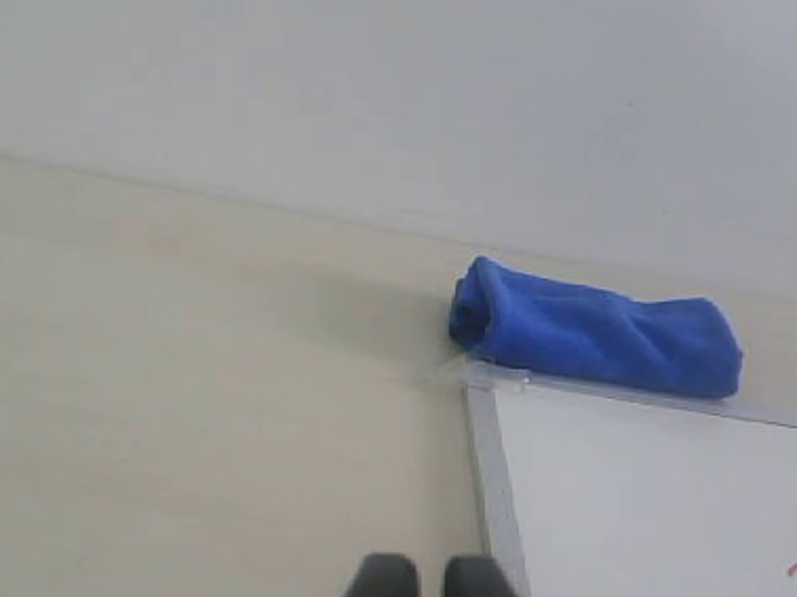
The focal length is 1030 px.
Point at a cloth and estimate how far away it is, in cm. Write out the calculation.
Location: (597, 328)
Endpoints: (453, 305), (740, 359)
Span in pixels = √((740 - 453)² + (359 - 305)²) = 292 px
True span ≈ 15.7 cm
Depth = focal length · true span / span in pixels = 1030 · 15.7 / 292 = 55.4 cm
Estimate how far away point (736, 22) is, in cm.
60.3
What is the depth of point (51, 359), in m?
0.469
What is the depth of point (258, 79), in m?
0.599
